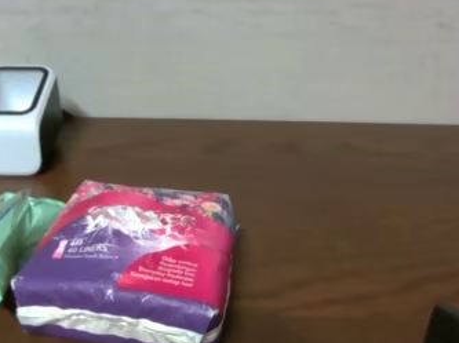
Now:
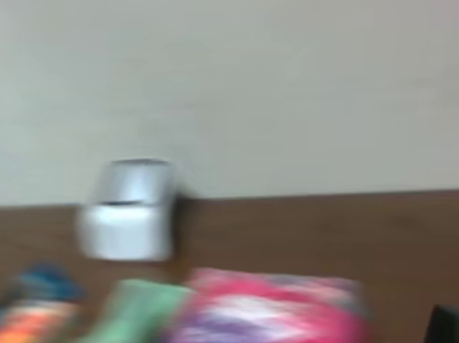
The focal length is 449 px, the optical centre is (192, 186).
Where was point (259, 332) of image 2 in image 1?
[135, 242]
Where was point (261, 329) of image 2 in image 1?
[137, 240]
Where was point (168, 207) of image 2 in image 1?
[51, 120]
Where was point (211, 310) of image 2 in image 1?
[87, 221]
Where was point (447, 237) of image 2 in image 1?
[323, 163]
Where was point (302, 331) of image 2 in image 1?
[178, 241]
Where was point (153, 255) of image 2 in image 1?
[31, 170]
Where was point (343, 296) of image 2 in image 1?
[219, 210]
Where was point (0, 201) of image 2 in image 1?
out of view
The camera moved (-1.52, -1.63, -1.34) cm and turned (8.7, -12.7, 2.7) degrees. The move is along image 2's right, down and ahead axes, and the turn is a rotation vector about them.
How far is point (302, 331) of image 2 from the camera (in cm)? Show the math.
Match in image 1: (178, 241)
Lens distortion: small
Without the rotation = (178, 241) rotated by (-8.7, 12.7, -2.7) degrees = (284, 312)
Shift in y = 312 - 331 = -19 px
Pixels from centre = 312 - 186 = 126 px
Depth = (focal length · move down - pixels from centre · move ahead) / shift = (449 · (-1.63) - 126 · (-1.34)) / (-19) = (-731.87 - (-168.84)) / (-19) = -563.03 / (-19) = 29.6 cm
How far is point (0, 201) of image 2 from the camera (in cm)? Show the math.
Match in image 1: out of view, so can't triangulate
Estimated depth ≈ 74.7 cm
